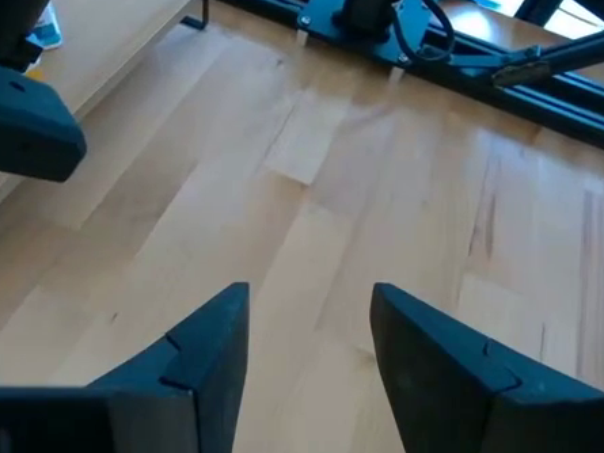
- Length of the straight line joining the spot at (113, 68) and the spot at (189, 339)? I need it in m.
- ~0.338 m.
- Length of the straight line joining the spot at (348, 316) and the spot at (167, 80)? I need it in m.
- ~0.284 m.
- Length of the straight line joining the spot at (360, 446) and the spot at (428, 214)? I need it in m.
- ~0.206 m.
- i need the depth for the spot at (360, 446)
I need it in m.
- ~0.282 m.
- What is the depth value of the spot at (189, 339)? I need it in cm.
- ~7.3 cm.
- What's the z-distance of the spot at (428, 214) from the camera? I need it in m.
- ~0.400 m.
